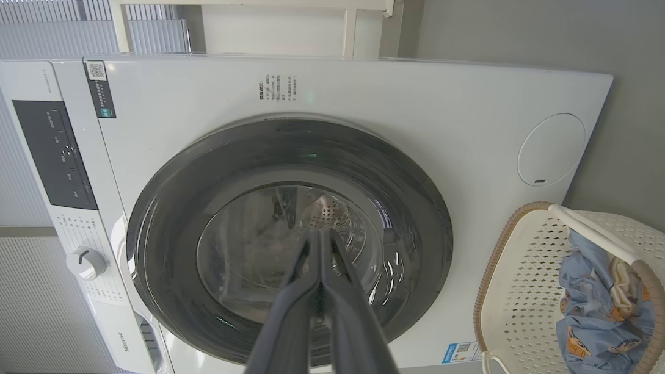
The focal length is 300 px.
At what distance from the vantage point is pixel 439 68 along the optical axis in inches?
13.70

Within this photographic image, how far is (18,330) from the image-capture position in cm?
125.4

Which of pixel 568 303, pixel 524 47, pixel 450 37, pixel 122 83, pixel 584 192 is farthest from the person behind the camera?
pixel 450 37

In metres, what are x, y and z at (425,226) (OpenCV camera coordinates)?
(0.121, 0.051, 0.407)

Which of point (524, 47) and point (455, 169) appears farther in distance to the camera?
point (524, 47)

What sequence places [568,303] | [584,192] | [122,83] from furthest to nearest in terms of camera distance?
[584,192] → [568,303] → [122,83]

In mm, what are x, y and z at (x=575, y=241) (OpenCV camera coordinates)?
(277, 62, 361)

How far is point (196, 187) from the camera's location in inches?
13.57

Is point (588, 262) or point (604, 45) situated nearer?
point (588, 262)

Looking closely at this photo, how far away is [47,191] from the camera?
0.371 meters

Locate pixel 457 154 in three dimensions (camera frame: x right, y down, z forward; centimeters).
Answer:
(15.9, -4.2, 40.3)

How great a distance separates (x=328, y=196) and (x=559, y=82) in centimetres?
31.5

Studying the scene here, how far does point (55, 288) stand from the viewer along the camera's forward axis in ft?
3.899

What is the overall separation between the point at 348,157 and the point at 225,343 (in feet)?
1.249

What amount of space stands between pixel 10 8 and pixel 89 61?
1011 mm

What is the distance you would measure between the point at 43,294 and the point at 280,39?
1463 millimetres

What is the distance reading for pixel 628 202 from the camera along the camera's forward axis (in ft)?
1.293

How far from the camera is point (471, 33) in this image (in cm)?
71.5

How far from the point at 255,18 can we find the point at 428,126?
866 mm

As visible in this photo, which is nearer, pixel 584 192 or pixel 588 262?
pixel 588 262

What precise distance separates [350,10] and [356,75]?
780 mm

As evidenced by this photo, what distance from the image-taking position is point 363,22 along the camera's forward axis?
1.049 m

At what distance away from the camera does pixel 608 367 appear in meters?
0.360
